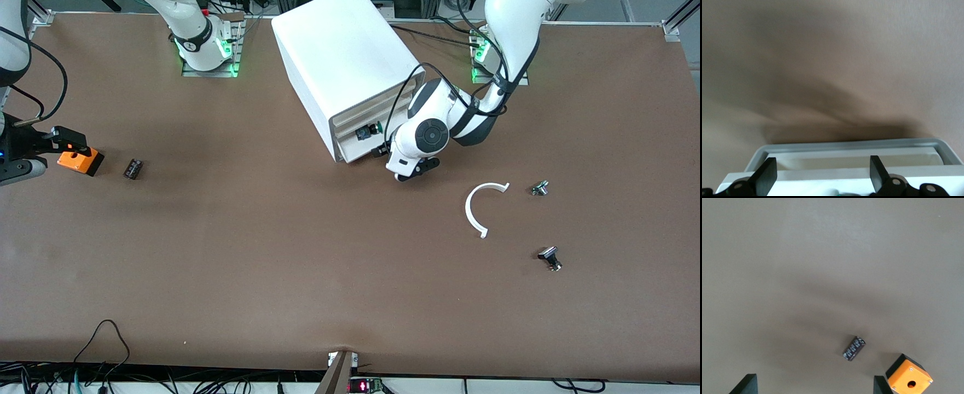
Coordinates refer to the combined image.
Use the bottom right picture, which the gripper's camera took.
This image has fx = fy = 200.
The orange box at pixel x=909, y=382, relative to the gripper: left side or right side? right
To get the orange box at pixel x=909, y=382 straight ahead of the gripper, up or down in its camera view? down
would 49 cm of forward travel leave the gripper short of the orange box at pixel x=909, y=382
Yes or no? no
